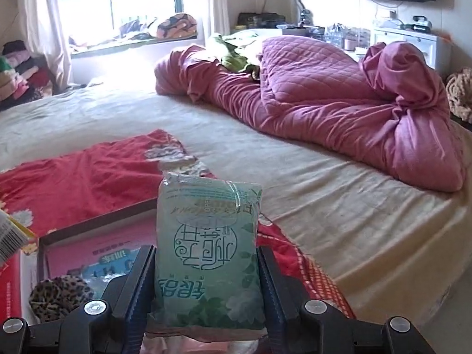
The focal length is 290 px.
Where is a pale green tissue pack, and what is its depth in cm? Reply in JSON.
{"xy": [207, 285], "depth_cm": 9.7}
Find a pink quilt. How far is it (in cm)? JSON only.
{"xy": [380, 111], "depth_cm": 64.5}
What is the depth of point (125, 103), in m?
1.23
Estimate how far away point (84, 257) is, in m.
0.40
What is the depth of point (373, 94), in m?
0.72
